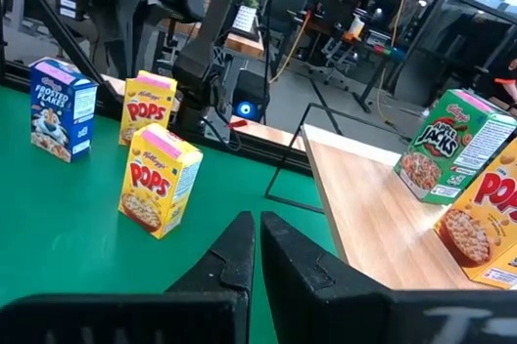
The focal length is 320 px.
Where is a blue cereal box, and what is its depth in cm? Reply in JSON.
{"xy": [62, 88], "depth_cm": 40.9}
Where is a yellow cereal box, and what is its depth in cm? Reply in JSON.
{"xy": [164, 157], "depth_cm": 35.4}
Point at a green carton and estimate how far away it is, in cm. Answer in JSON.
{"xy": [468, 126], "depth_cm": 34.7}
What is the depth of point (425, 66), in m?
4.383
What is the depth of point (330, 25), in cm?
388.1
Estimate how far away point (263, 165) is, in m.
0.640
